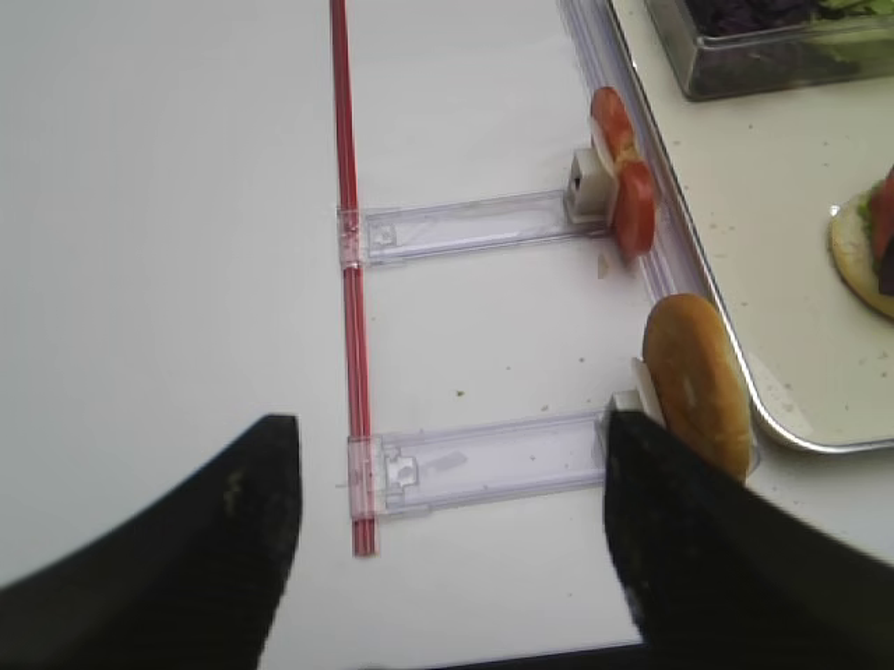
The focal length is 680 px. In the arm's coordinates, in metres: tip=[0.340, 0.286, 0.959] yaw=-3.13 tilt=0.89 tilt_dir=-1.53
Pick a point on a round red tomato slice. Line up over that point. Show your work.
Round red tomato slice: pixel (606, 108)
Going straight down, the gripper lands at: (463, 599)
Offset right in the image ~ 0.081 m
Offset up in the image ~ 0.228 m
Image right, in the arm's axes = (cos(yaw), sin(yaw)) = (cos(-3.13), sin(-3.13)) = (-1.000, -0.012)
Image up, in the arm's axes = (-sin(yaw), cos(yaw)) = (0.012, -1.000)
Move = offset right * image right + offset up * image up = 0.081 * (-1.000, -0.012) + 0.228 * (0.012, -1.000) = (-0.078, -0.229) m
Goal = tip + move = (0.340, 0.286) + (-0.078, -0.229) = (0.262, 0.057) m
Length of the move = sqrt((-0.078)**2 + (-0.229)**2) = 0.242 m
Lined up to begin with (within 0.02 m)? 0.242 >= 0.02, so no
